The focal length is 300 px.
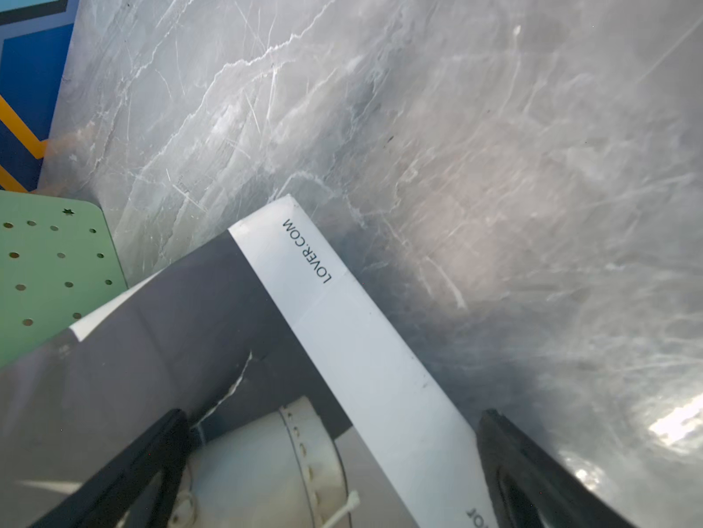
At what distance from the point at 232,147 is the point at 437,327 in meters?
0.176

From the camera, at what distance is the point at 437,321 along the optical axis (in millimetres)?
142

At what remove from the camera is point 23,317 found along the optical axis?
0.666ft

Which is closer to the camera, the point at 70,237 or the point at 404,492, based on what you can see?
the point at 404,492

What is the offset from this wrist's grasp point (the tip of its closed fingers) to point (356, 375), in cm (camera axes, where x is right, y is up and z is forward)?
(0.9, 1.2, 0.8)

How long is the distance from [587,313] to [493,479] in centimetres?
6.7

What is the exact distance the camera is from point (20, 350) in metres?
0.192

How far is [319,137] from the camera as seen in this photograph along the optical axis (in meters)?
0.170

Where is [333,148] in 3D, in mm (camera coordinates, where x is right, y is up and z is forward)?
(-11, 62, 166)

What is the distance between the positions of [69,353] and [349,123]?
0.519 feet

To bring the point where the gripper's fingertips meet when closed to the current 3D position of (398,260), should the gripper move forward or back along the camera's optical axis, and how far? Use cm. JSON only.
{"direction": "forward", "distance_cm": 5.5}

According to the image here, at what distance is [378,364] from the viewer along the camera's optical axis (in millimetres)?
105

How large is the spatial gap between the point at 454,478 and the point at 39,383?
0.486 feet

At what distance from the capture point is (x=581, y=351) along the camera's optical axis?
0.118m

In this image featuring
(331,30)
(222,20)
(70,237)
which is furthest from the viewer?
(70,237)

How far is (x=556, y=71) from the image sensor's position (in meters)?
0.118

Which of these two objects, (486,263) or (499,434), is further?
(486,263)

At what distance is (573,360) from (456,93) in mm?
113

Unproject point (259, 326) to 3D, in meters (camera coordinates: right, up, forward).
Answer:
(-0.035, -0.022, 0.109)

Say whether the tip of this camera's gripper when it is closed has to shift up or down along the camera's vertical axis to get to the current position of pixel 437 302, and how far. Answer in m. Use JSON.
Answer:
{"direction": "up", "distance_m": 0.031}

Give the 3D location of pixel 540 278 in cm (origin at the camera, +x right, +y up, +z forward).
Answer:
(7.4, -0.5, 12.3)

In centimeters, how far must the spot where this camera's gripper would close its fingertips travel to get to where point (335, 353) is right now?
2.1

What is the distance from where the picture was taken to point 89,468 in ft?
0.313

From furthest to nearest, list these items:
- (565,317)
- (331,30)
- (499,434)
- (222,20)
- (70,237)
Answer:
(70,237), (222,20), (331,30), (565,317), (499,434)

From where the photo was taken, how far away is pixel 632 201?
110 mm

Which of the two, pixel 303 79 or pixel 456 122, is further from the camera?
pixel 303 79

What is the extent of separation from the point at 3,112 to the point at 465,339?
1.936ft
